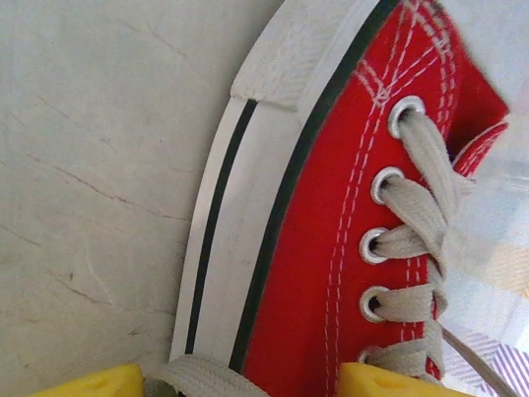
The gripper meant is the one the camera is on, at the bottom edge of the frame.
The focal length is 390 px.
[request] How far apart are the fingertips and the shoe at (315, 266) (millimetres)?
[reply] about 34 millimetres
